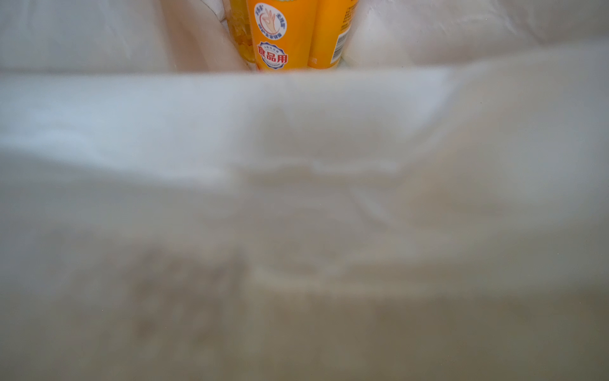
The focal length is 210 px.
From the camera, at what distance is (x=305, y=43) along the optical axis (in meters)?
0.18

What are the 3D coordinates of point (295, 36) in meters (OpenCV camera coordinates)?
(-0.002, -0.105, 0.161)

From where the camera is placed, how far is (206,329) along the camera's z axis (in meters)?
0.10

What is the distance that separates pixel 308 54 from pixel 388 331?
207 mm

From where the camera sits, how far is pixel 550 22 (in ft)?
0.33

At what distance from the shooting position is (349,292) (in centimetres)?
9.8

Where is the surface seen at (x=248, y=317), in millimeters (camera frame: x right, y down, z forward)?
(-25, 62, 108)

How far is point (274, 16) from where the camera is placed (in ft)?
0.47

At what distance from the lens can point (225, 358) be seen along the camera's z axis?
0.07m

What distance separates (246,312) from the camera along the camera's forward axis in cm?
10.2

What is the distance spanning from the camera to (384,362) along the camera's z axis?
6.0 cm

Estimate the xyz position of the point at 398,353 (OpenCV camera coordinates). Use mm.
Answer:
(39, 60, 82)

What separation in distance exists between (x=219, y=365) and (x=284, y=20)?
0.575ft

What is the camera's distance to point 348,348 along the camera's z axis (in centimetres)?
8.6
